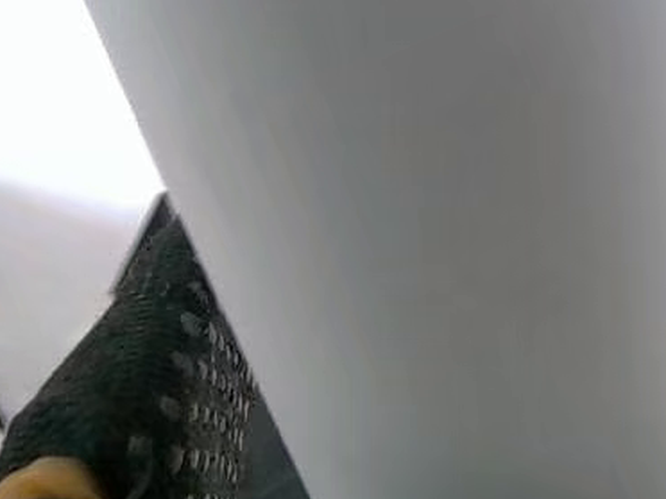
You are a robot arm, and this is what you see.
Between point 580,2 and point 204,460, what's closest to the camera?
Point 580,2

What's the spatial distance between point 151,328 and point 657,365?
4.3 centimetres

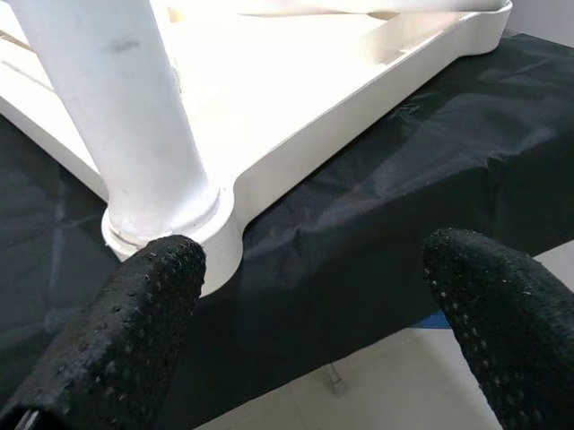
Between point 15,248 and point 163,280, what's closest to the camera?
Point 163,280

What's the spatial distance between point 316,201 and point 15,248?
17.1 centimetres

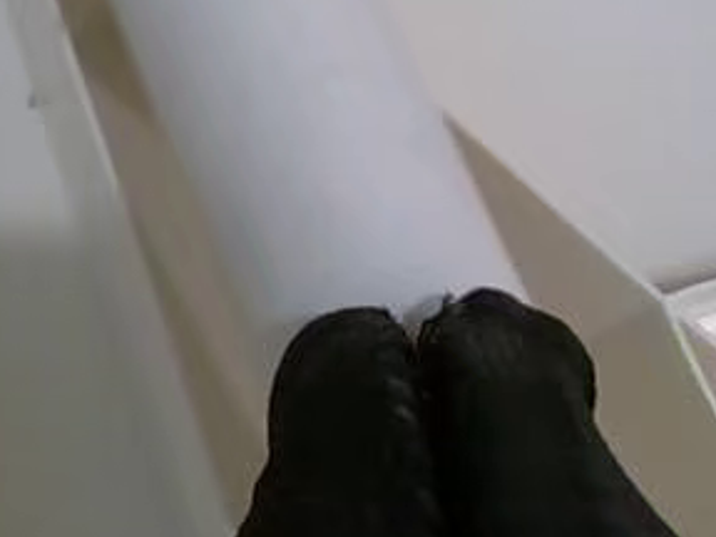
Between point 314,53 and point 615,510, what's closest to the camera?
Point 615,510

What's the spatial distance between point 667,105 and point 314,53?
12.4 centimetres

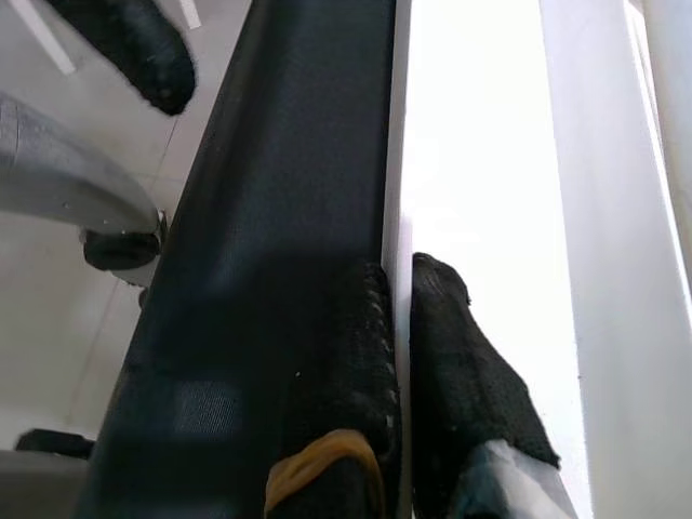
Between point 510,24 and point 181,337, what's closest to the camera?
Point 181,337

What's the spatial distance between point 510,24 and point 318,98?
10.5 centimetres

